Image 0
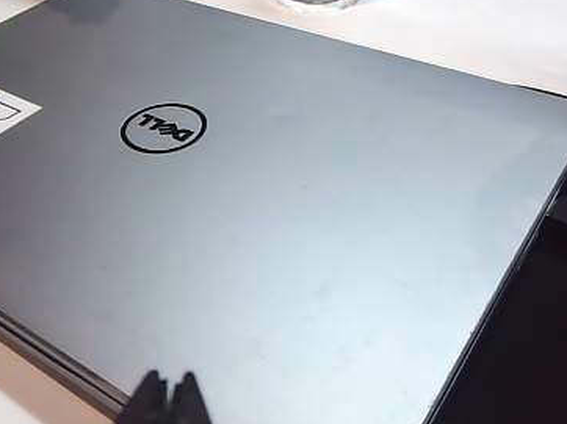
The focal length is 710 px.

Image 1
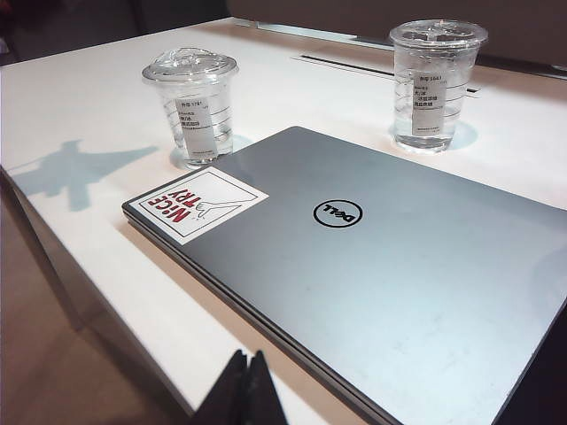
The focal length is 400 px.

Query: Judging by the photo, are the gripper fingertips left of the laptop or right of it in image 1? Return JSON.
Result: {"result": "left"}
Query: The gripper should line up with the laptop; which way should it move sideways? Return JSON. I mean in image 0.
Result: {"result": "left"}
